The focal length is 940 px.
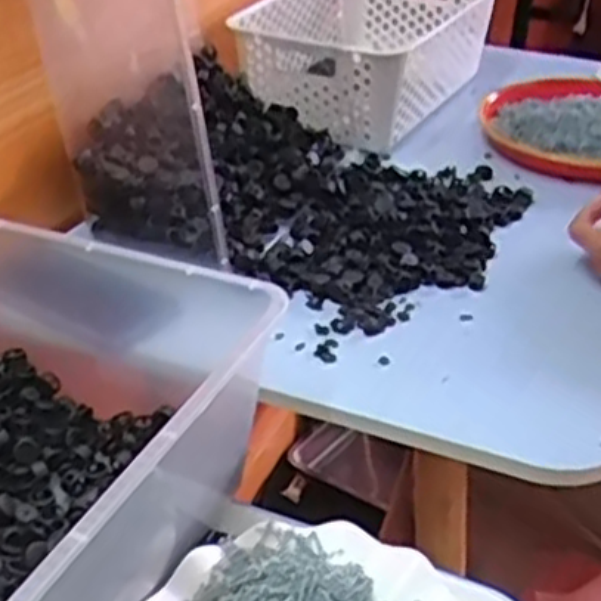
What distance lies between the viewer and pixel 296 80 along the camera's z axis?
99.2 cm

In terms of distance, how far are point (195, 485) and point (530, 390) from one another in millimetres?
255

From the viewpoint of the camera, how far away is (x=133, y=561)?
51.8cm

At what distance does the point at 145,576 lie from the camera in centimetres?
52.2

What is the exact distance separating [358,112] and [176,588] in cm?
59.4

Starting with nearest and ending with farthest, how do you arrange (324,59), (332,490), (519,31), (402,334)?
(402,334) → (324,59) → (332,490) → (519,31)

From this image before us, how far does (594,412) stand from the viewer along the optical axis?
0.675 m

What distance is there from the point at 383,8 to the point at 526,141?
320mm

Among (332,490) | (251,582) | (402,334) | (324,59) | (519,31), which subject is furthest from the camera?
(519,31)

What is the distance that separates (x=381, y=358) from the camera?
669mm

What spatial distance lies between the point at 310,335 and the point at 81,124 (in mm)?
295

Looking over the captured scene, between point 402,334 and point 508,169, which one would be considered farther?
point 508,169

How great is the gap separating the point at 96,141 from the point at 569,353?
1.370 ft

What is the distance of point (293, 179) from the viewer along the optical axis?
2.896 ft

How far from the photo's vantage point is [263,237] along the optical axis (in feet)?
2.658

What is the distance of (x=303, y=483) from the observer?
1592mm

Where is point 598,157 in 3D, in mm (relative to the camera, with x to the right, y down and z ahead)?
(289, -138, 939)

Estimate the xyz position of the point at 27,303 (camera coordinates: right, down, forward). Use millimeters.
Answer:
(-205, 2, 705)

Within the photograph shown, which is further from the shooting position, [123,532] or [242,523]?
[242,523]

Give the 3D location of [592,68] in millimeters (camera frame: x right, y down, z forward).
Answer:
(361, -285, 1203)

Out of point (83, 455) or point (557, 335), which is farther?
point (557, 335)

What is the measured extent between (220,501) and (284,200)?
1.090 feet

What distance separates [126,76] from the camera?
87.2 centimetres
